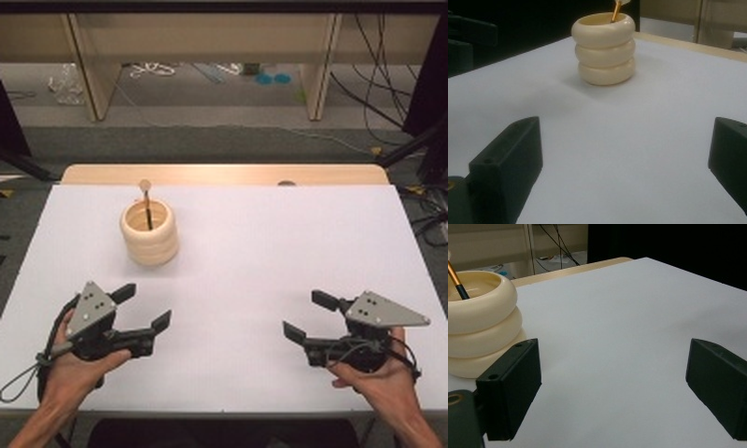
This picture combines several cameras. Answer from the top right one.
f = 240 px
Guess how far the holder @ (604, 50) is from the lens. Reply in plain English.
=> 36.9 cm, roughly.
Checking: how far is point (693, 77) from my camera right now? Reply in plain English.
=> Roughly 39.7 cm.
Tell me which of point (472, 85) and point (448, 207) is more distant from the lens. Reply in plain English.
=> That would be point (472, 85).
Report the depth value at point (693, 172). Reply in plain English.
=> Close to 23.8 cm.
